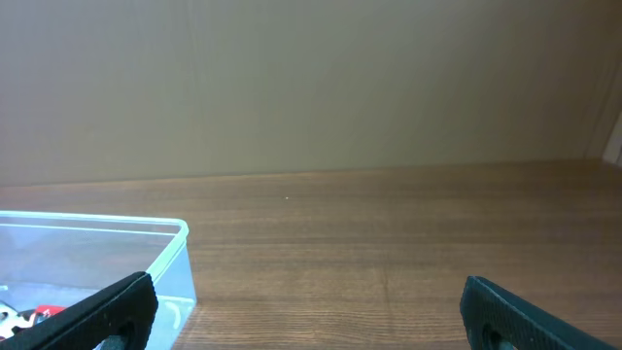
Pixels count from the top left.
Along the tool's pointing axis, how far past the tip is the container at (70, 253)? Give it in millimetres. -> about 220 mm
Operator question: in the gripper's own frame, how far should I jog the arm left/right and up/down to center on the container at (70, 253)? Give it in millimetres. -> 279 mm to the left / 165 mm down
